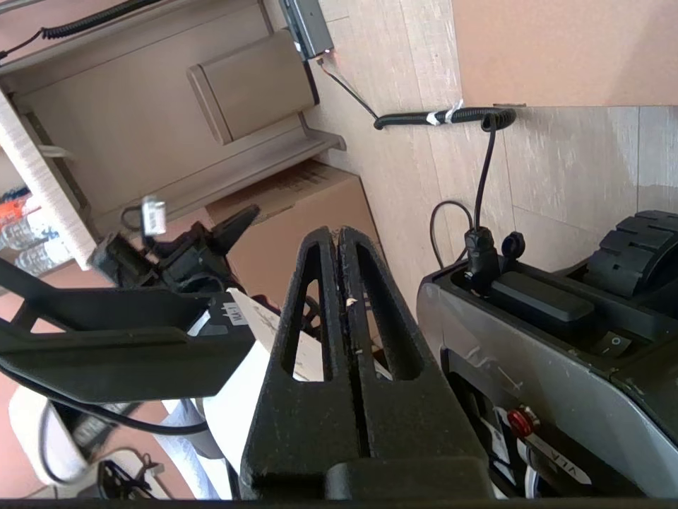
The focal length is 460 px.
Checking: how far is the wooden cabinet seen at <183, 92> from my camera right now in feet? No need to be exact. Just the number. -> 5
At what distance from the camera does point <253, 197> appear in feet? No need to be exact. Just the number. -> 5
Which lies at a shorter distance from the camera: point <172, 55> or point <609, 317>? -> point <609, 317>
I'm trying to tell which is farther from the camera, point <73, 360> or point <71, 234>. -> point <71, 234>
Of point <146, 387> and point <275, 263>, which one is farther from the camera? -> point <275, 263>
